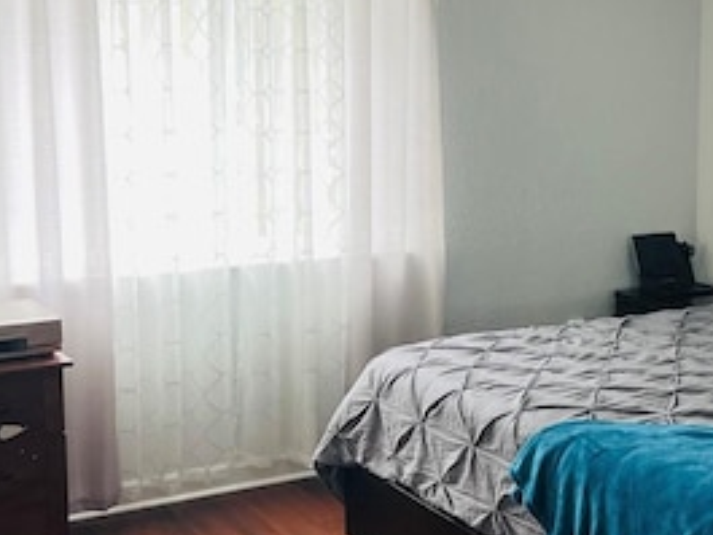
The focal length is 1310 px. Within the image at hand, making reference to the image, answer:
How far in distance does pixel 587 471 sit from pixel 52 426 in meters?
1.64

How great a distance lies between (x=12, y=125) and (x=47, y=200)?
27 cm

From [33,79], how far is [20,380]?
3.32ft

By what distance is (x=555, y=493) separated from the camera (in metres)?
3.09

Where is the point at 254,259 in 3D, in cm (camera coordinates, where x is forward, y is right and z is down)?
(467, -36, -3)

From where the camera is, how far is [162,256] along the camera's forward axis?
450cm

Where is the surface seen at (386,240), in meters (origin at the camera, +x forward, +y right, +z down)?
(4.92, 0.11, -0.10)

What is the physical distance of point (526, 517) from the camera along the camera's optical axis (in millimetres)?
3240

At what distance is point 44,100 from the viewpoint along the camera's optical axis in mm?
4197

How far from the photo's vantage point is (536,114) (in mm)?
5273

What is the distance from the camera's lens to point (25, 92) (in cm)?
421

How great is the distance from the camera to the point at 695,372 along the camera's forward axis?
3780 mm

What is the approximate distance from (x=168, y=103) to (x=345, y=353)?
1.16 metres

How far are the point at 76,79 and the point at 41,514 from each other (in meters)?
1.39

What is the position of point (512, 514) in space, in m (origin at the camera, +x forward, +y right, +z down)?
(3.29, 0.39, 0.62)

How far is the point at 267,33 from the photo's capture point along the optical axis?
456cm

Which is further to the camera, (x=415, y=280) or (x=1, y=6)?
(x=415, y=280)

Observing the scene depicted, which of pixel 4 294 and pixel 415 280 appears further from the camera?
pixel 415 280

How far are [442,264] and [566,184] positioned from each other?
2.36ft

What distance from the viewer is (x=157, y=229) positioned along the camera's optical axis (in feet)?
14.7

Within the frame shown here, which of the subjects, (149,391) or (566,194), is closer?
(149,391)
